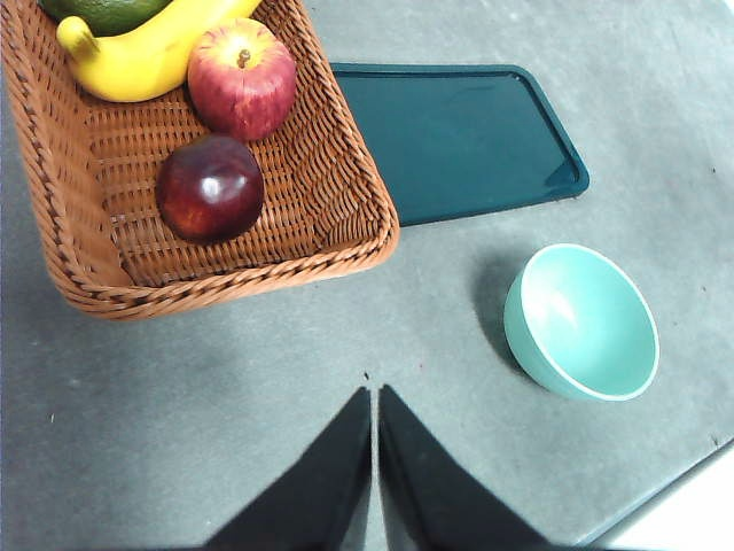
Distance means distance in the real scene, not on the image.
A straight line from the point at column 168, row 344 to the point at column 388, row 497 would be 0.243 meters long.
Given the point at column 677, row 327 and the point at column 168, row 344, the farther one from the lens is the point at column 677, row 327.
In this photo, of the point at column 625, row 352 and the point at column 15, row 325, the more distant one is the point at column 625, row 352.
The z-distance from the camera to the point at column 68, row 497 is 0.262 meters.
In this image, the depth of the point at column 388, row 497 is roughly 0.106 meters.
